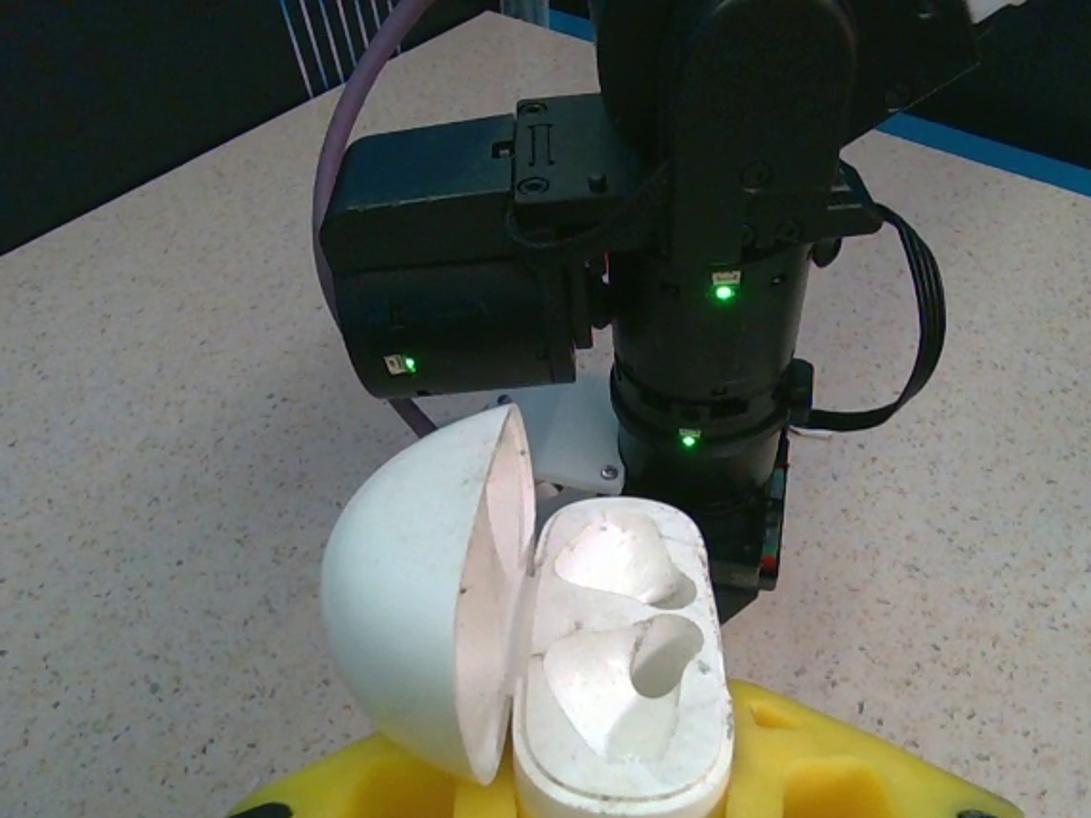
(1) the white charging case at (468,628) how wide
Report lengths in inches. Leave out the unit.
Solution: 1.7
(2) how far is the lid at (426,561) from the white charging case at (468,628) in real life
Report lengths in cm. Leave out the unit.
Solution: 0.7
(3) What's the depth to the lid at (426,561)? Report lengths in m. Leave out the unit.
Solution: 0.063
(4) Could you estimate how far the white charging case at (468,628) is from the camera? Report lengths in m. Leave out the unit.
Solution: 0.062
